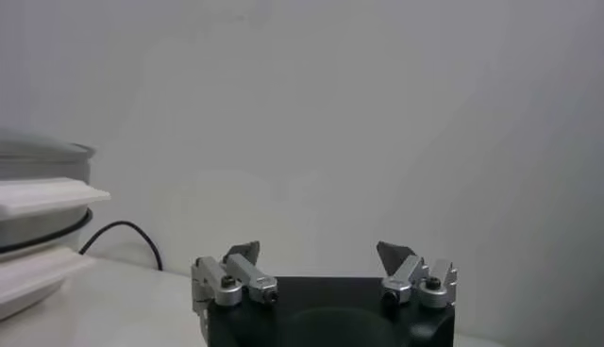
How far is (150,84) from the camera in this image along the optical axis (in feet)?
1.823

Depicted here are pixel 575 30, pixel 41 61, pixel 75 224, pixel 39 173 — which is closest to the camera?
pixel 39 173

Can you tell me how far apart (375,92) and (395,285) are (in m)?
0.387

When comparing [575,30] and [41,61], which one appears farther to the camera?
[41,61]

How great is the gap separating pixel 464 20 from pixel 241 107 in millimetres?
370

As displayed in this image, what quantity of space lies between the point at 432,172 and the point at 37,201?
0.459 metres

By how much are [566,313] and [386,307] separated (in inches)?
18.63

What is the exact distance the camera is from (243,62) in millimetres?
524

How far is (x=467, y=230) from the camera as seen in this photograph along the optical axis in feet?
1.521

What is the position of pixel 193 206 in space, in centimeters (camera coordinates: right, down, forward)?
(-19.8, 5.7, 54.9)

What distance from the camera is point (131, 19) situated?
1.826 feet

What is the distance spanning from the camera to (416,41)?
1.531 feet

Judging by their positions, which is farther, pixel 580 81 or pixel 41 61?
pixel 41 61

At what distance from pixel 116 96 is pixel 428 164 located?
56.2 cm

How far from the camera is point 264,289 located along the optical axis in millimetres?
139

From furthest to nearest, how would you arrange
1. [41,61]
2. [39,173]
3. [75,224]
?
[41,61] → [75,224] → [39,173]

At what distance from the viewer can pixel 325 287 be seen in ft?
0.518

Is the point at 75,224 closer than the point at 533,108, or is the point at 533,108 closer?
the point at 75,224

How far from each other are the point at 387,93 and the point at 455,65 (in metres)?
0.105

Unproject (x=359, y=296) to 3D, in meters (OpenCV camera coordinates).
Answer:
(0.026, 0.059, 0.149)

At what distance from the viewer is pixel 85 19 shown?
1.875 ft

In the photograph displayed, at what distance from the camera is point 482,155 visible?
45.6 centimetres

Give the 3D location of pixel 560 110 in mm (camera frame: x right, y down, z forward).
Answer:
(359, -90, 432)
